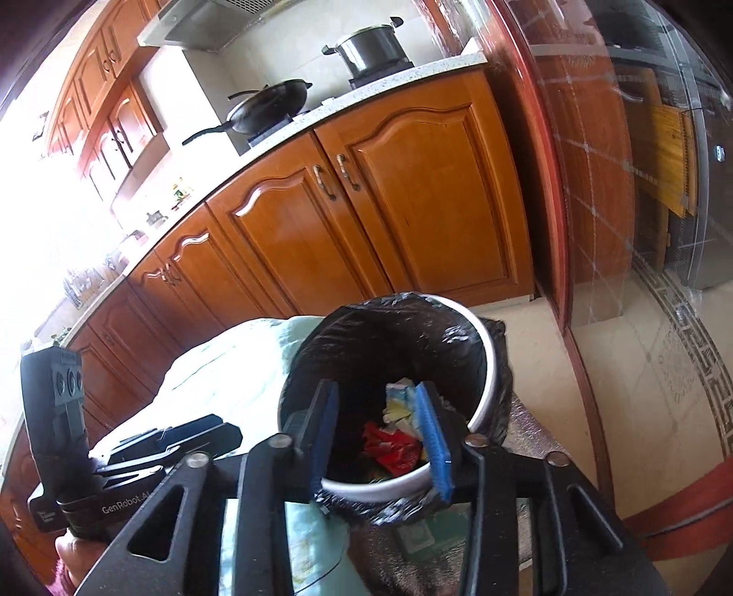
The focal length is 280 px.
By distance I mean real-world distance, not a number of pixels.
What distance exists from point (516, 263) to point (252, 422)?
78.5 centimetres

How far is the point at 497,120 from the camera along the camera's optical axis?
1.646ft

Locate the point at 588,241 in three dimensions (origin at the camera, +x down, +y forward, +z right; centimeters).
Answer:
(-13.7, 39.9, 40.4)

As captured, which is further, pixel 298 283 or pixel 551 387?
pixel 298 283

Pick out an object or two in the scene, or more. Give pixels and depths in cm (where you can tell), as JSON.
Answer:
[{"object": "black wok", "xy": [270, 106], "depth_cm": 71.1}, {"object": "white waste bin", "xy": [493, 366], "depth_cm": 18.4}, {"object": "steel pot", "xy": [371, 47]}]

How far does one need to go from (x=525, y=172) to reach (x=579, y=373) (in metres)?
0.544

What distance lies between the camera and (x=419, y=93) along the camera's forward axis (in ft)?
1.627

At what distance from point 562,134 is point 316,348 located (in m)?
0.538

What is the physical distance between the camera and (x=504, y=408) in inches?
6.46

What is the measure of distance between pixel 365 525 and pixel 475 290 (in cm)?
78.9

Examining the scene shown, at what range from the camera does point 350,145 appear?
0.614 metres

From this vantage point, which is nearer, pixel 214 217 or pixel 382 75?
pixel 382 75

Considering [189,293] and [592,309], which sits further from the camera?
[189,293]

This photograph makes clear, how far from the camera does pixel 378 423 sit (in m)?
0.321

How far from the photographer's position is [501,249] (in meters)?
0.735

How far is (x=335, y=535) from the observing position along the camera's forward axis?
175mm

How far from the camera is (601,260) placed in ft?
1.192

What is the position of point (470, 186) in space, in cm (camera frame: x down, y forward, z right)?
(-32.6, 63.6, 25.0)
